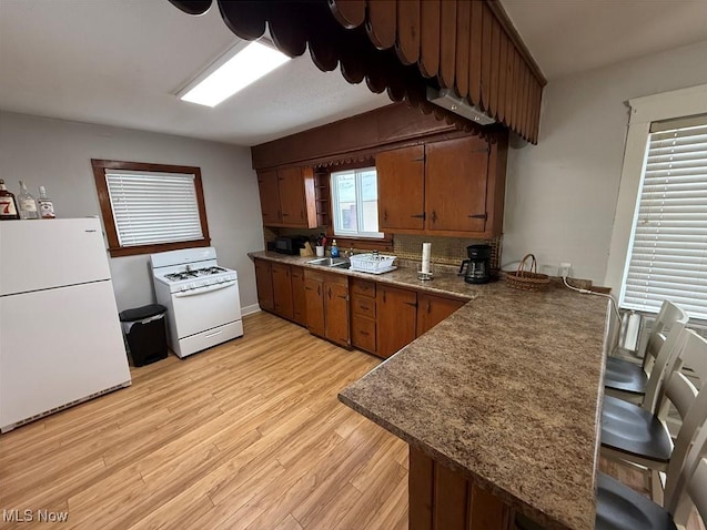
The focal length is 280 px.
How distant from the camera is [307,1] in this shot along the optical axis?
2.65ft

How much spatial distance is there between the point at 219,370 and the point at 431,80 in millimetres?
2951

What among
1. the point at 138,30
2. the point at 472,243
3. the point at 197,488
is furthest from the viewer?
the point at 472,243

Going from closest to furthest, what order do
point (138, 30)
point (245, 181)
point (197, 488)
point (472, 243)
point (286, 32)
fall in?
point (286, 32)
point (138, 30)
point (197, 488)
point (472, 243)
point (245, 181)

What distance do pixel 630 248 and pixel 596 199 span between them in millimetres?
393

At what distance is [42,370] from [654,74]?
4654 mm

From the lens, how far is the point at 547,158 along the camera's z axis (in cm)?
207

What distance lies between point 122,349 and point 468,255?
10.3 feet

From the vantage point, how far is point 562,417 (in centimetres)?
84

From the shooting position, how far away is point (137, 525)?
143 centimetres

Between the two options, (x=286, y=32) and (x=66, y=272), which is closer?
(x=286, y=32)

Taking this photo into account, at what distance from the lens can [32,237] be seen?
206 cm

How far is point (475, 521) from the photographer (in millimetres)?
813

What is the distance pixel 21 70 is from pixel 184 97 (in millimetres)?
839

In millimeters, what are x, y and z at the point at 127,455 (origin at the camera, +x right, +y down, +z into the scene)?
(-1499, 1260, 1846)

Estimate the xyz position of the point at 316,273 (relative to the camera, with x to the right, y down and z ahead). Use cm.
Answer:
(-43, 10, 322)

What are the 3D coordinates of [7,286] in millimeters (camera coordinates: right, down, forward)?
(-2473, 154, 1992)

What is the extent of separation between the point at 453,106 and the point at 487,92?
17 centimetres

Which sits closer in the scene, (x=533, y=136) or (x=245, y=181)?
(x=533, y=136)

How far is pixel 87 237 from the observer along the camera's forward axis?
2.28 meters

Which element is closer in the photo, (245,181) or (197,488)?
(197,488)

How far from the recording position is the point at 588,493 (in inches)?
24.0

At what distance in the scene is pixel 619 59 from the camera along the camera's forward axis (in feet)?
5.53
